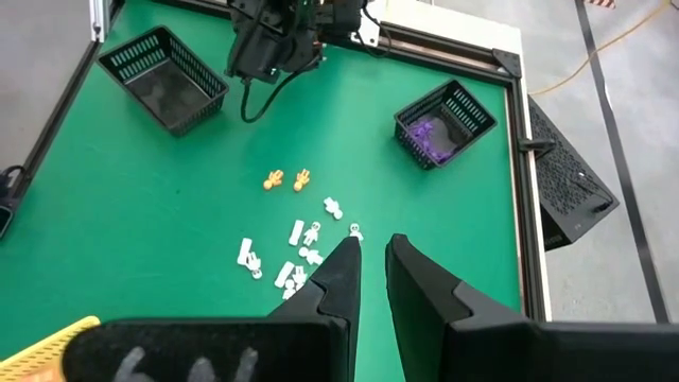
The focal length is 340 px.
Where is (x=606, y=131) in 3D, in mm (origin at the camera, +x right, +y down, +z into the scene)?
(1568, -363, 2022)

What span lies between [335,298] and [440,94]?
1.981 ft

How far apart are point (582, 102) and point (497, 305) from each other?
254.2cm

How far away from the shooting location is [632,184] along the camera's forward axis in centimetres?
188.3

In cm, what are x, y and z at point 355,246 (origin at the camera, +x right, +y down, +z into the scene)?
(0.4, 1.5, 9.4)

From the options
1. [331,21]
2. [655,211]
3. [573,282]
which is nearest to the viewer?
[331,21]

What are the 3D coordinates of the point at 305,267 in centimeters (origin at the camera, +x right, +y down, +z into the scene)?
(-5.0, 10.4, 47.8)

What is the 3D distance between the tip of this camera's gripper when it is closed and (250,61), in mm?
374

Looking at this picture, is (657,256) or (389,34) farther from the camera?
(657,256)

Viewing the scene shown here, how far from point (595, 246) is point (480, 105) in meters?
1.521

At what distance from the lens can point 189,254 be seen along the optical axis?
0.457 m

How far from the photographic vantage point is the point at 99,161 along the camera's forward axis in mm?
481

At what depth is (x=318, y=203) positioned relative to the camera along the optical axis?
521 millimetres

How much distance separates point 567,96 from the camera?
6.813ft

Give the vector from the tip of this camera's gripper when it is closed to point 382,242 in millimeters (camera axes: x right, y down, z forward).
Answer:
(51, 56, 407)

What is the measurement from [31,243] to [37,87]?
4.316 ft

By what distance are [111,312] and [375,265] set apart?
340 mm

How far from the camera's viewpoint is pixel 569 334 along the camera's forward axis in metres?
0.035

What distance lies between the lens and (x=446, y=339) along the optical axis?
6.0 centimetres

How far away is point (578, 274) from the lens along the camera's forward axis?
157.6cm

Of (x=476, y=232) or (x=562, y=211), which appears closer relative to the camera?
(x=476, y=232)

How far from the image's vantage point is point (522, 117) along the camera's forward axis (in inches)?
25.44

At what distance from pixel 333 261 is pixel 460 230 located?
0.505 metres

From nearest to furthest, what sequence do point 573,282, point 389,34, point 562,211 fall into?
1. point 389,34
2. point 562,211
3. point 573,282

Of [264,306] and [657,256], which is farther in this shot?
[657,256]

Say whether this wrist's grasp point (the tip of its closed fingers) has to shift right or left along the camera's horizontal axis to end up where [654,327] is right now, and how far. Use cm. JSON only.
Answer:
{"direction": "right", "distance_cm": 2.2}

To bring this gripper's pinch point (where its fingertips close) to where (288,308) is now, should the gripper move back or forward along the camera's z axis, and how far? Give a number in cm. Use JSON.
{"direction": "back", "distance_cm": 4.6}
